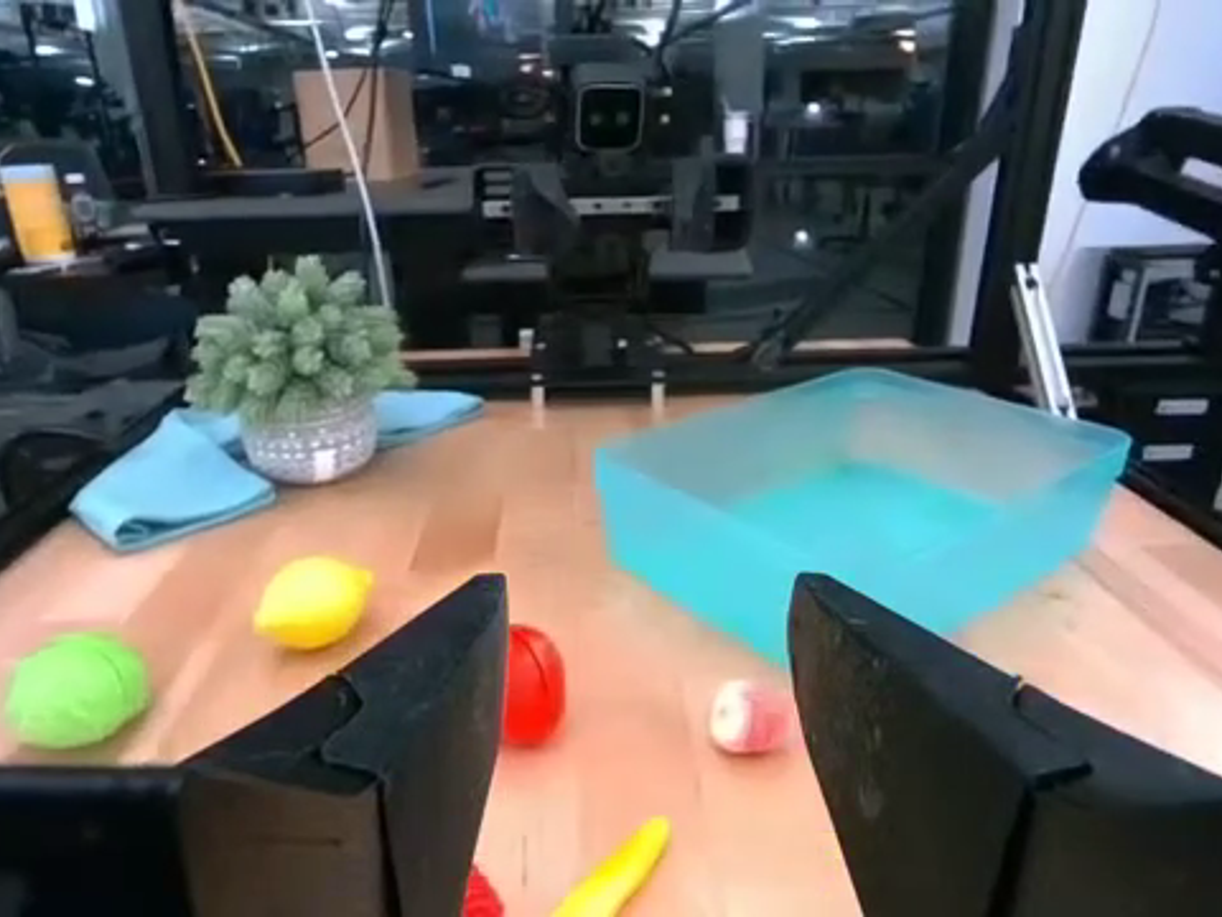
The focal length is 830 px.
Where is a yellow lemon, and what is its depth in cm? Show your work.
Pixel: (311, 602)
Edges: (296, 647), (329, 559)
Size in the image = √((329 - 296)² + (647 - 559)²) = 94 px
True size ≈ 4.3 cm
Distance = focal length · true size / size in the image = 830 · 4.3 / 94 = 38.0 cm
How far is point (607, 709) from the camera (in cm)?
35.9
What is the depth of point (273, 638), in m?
0.387
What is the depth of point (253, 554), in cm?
49.2
